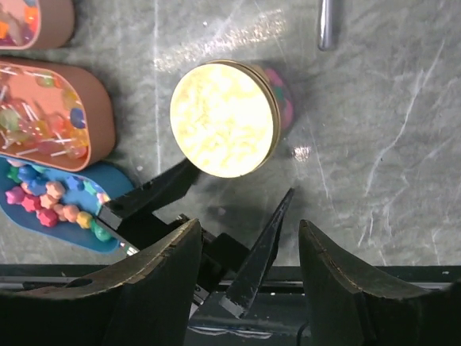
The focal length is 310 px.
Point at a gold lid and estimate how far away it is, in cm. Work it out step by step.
Position in the image: (220, 118)
Edge pixels: (221, 64), (221, 177)
Apparent size = 177 - 64 = 113 px
Actual size ≈ 8.1 cm
Depth = focal length · actual size / apparent size = 310 · 8.1 / 113 = 22.2 cm
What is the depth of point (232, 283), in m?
0.237
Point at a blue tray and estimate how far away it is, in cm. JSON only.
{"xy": [109, 180], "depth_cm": 33.4}
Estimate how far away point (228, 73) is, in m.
0.210
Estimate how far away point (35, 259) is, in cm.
50.3
